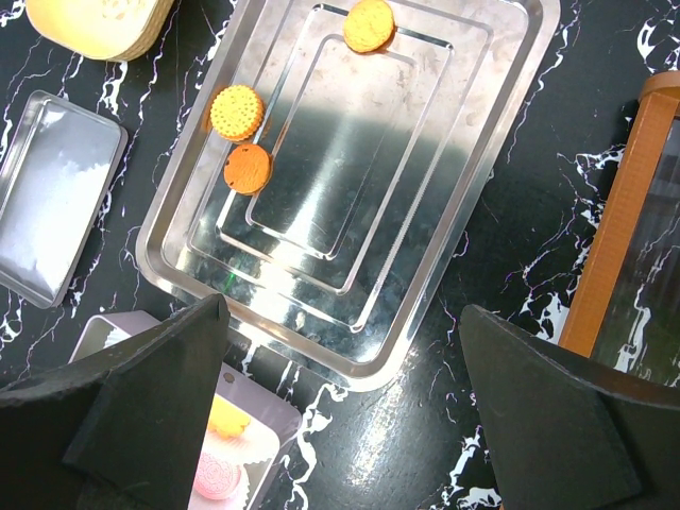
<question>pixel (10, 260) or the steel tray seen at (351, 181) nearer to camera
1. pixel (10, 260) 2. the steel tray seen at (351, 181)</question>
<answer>2. the steel tray seen at (351, 181)</answer>
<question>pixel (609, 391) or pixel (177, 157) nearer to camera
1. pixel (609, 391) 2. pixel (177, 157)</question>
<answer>1. pixel (609, 391)</answer>
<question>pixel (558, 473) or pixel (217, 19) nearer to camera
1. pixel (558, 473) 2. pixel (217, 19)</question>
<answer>1. pixel (558, 473)</answer>
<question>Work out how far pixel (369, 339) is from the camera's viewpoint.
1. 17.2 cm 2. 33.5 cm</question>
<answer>2. 33.5 cm</answer>
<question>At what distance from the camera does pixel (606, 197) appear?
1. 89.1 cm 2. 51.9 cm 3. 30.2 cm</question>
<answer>3. 30.2 cm</answer>
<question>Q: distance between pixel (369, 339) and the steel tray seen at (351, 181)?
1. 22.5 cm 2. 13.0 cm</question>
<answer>2. 13.0 cm</answer>
